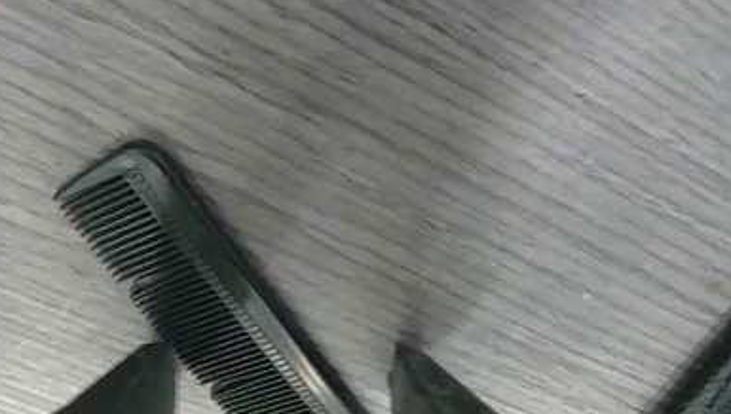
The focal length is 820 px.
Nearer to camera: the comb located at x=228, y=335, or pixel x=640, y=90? Pixel x=640, y=90
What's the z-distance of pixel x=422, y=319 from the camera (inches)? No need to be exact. Approx. 6 in
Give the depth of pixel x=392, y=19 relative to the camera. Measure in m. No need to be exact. Approx. 0.11 m
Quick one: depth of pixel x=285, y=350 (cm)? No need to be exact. Approx. 15 cm
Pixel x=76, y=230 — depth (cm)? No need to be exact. Approx. 13 cm
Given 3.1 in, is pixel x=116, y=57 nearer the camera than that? No
